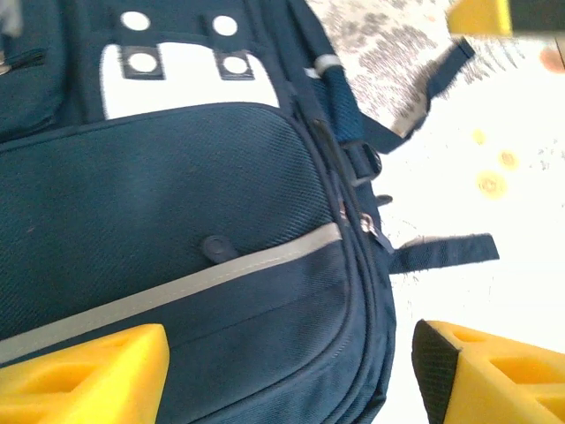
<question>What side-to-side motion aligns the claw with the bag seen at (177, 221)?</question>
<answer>left: 5.6 cm</answer>
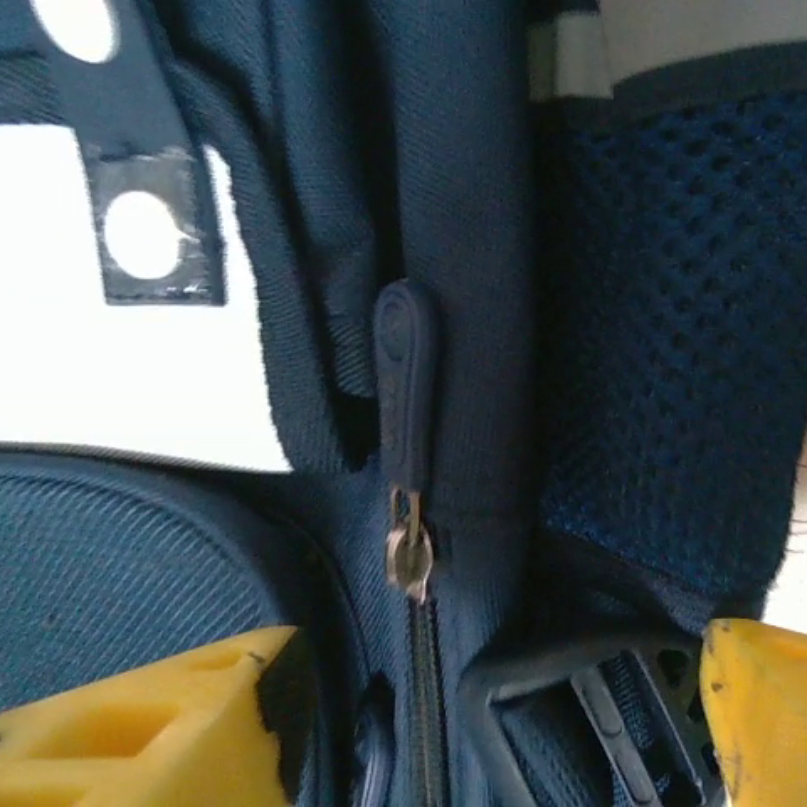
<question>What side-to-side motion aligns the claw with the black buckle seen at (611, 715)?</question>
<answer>right: 1.6 cm</answer>
